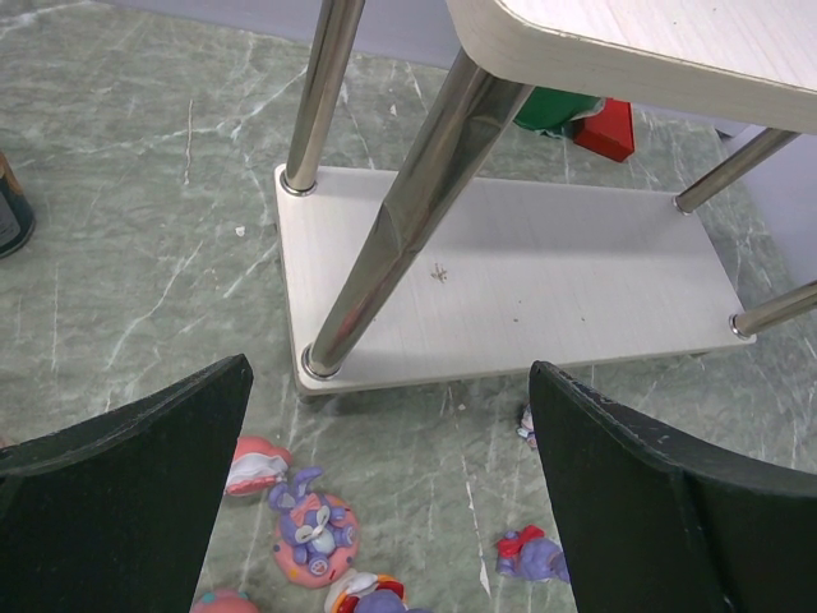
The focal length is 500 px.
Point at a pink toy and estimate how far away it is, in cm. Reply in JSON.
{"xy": [259, 466], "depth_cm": 32.3}
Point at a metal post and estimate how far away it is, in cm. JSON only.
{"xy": [338, 19], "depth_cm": 28.7}
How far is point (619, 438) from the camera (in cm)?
8.6
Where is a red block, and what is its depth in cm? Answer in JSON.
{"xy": [605, 133], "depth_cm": 67.4}
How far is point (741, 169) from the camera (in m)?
0.52
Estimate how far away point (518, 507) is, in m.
0.43
